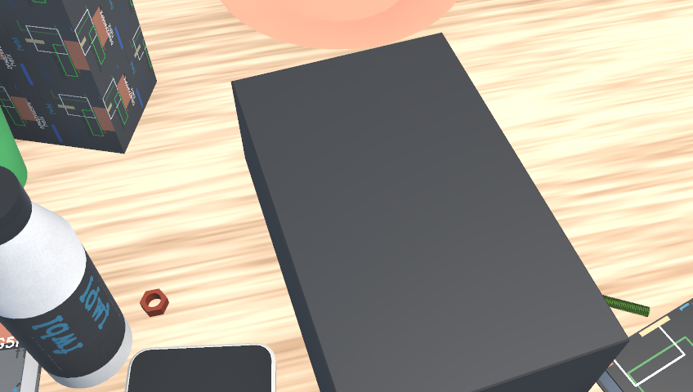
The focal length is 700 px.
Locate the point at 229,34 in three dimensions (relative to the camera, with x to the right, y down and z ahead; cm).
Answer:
(-8.6, -11.8, 51.2)

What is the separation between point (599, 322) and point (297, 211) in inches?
5.71

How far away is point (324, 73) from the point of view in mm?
390

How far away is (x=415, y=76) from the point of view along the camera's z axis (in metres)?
0.389

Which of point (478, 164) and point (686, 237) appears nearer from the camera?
point (478, 164)

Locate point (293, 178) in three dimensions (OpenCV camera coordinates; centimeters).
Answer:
(-2.6, -0.9, 34.8)

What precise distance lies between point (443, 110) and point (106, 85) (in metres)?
0.196

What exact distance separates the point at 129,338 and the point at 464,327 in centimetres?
17.9

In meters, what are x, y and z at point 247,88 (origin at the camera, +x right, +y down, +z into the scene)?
(-0.055, -0.059, 0.383)

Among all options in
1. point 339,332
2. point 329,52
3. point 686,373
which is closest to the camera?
point 339,332

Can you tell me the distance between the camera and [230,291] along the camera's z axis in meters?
0.390

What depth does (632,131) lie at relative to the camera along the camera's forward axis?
45.9 cm

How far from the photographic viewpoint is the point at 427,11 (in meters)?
0.507

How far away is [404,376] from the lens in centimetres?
28.9

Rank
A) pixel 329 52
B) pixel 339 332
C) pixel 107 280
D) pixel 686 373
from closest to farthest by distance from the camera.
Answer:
pixel 339 332, pixel 686 373, pixel 107 280, pixel 329 52

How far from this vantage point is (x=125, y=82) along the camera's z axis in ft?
1.419

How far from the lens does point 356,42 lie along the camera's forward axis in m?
0.486

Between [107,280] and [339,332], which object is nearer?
[339,332]

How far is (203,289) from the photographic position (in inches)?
15.38

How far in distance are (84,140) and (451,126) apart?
233mm

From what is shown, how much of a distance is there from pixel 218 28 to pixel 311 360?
10.75 inches

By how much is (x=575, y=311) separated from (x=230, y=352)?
0.563ft

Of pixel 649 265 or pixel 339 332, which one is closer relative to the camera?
pixel 339 332
